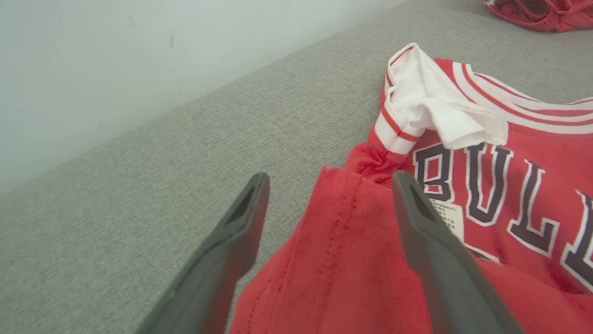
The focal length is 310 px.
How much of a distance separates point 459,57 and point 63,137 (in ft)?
1.504

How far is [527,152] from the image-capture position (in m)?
0.181

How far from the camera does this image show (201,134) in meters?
0.257

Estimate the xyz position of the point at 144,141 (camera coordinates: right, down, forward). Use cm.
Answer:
(-12.4, -2.1, 26.1)

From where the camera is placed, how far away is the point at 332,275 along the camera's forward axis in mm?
107

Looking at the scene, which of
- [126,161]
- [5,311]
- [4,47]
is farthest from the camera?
[4,47]

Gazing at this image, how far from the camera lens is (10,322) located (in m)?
0.160

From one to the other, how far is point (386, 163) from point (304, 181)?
0.055m

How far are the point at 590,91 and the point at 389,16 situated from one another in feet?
0.841

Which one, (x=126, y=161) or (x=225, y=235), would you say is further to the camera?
(x=126, y=161)

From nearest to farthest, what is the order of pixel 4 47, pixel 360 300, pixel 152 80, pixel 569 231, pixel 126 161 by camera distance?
pixel 360 300
pixel 569 231
pixel 126 161
pixel 4 47
pixel 152 80

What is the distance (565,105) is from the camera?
22.4cm

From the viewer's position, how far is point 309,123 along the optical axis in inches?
9.69

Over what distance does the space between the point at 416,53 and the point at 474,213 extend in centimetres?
14.7

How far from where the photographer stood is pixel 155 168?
0.232m

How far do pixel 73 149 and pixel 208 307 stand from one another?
0.417m

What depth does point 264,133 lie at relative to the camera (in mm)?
244

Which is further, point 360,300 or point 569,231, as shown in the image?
point 569,231

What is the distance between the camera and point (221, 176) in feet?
0.709

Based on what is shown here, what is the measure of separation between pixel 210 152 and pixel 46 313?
13.1 cm

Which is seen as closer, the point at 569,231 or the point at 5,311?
the point at 569,231

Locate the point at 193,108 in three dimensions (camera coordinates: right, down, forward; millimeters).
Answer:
(-94, -53, 291)

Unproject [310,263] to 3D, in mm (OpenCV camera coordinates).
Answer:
(5, 35, 109)
